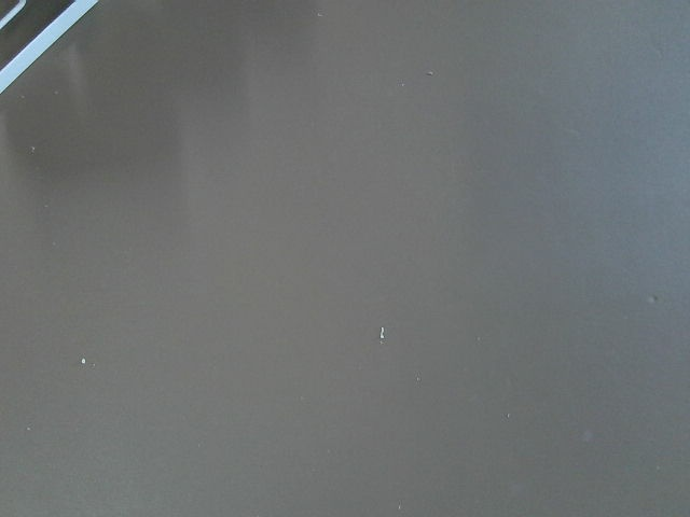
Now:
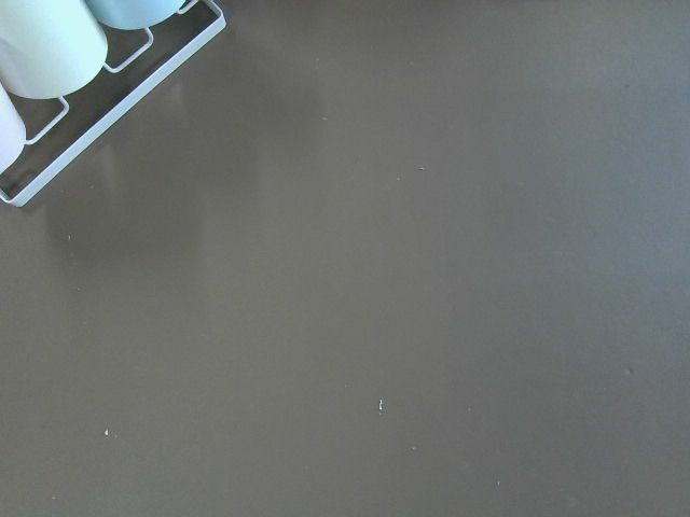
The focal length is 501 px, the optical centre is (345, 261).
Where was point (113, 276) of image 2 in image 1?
[84, 192]
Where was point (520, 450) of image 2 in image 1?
[532, 382]
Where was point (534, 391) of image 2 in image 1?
[549, 319]
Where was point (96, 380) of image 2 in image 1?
[69, 307]
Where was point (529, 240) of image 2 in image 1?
[549, 154]
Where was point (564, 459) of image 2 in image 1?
[579, 391]
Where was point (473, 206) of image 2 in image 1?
[488, 115]
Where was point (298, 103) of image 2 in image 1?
out of view
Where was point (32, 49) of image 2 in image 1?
out of view
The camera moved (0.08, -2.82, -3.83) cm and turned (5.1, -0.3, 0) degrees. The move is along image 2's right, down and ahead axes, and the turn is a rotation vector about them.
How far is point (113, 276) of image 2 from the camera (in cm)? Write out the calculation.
In image 1: (84, 192)
Lens distortion: small
Without the rotation = (84, 192) rotated by (-5.1, 0.3, 0) degrees = (89, 237)
Parallax in y = 237 - 276 = -39 px
Pixels from centre = 237 - 261 = -24 px
Depth = (focal length × move down - pixels from centre × move ahead) / parallax = (501 × (-2.82) - (-24) × (-3.83)) / (-39) = (-1412.82 - 91.92) / (-39) = -1504.74 / (-39) = 38.6 cm
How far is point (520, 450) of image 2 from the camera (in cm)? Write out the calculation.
In image 1: (532, 382)
Lens distortion: small
Without the rotation = (532, 382) rotated by (-5.1, 0.3, 0) degrees = (540, 431)
Parallax in x = 540 - 520 = 20 px
Pixels from centre = 540 - 345 = 195 px
Depth = (focal length × move right - pixels from centre × move ahead) / parallax = (501 × 0.08 - 195 × (-3.83)) / 20 = (40.08 - (-746.85)) / 20 = 786.93 / 20 = 39.3 cm
